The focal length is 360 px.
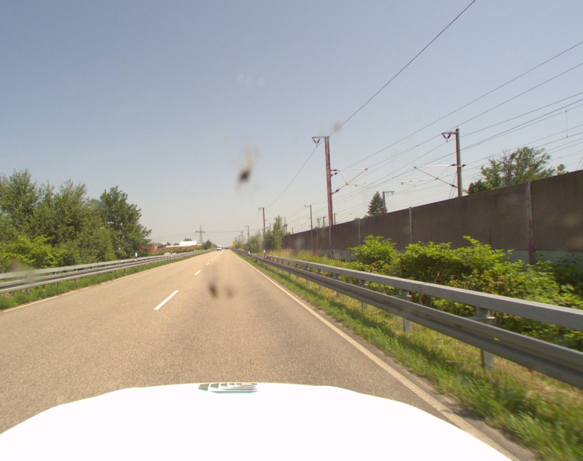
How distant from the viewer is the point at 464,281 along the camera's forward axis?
350 inches

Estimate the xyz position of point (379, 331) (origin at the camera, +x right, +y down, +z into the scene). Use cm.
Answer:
(134, 163, 623)

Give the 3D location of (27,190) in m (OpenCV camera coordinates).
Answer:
(-15.56, -2.37, 18.83)

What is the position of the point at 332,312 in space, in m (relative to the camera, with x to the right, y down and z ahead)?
(0.82, 1.79, 8.24)

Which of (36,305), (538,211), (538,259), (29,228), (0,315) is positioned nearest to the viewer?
(0,315)

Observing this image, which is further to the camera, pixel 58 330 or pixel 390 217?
pixel 390 217

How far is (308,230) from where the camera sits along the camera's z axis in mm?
44946

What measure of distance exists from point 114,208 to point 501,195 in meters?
30.9

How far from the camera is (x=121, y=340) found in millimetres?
5585

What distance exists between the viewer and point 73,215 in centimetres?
2076

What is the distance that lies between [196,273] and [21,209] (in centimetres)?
1089

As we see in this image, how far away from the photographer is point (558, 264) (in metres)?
11.9

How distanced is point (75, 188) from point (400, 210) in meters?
19.8

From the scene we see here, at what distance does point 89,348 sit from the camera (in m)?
5.09

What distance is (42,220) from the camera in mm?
18552

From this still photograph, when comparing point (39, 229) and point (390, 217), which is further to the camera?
point (390, 217)

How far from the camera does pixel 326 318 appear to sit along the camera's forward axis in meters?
7.92

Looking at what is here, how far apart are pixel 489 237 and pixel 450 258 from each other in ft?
20.9

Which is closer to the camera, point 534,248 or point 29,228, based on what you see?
point 534,248

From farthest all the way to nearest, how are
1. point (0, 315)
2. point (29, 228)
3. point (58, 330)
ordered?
point (29, 228) > point (0, 315) > point (58, 330)

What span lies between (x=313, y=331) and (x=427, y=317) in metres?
1.92

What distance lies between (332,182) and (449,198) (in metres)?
18.5

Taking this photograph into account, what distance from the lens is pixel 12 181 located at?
19.0 meters
